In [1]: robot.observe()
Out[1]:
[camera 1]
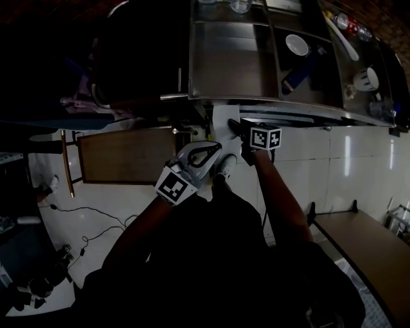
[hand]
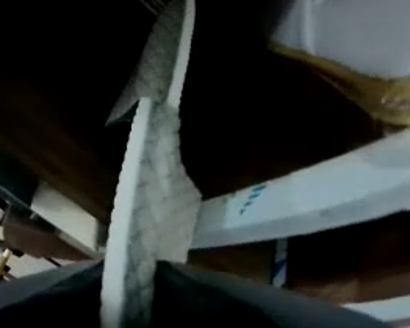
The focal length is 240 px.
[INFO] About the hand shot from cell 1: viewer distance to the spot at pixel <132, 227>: 93 mm
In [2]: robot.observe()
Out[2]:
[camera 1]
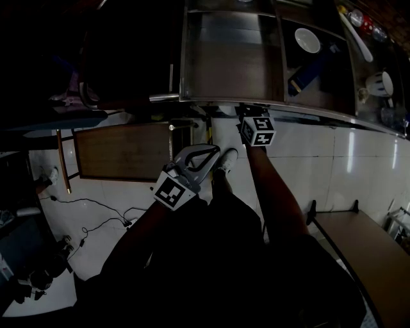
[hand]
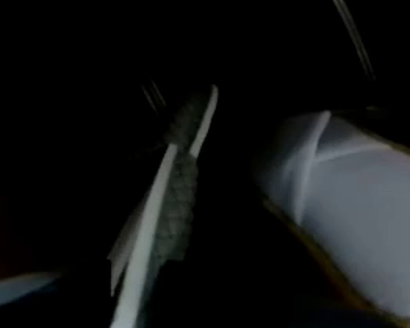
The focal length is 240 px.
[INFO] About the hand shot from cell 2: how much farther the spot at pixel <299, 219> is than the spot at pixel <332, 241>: 27 mm
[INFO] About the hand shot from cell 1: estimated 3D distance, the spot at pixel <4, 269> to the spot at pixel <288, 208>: 969 mm
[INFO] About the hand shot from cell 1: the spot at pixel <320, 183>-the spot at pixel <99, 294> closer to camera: the spot at pixel <99, 294>
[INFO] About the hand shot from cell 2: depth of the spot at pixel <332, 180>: 145 mm
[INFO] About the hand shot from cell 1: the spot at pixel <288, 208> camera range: 126 mm
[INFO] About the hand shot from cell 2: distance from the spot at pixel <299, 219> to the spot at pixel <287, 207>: 14 mm
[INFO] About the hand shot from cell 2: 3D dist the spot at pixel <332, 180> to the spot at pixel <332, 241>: 40 mm
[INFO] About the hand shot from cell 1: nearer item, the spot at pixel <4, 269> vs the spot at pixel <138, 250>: the spot at pixel <138, 250>
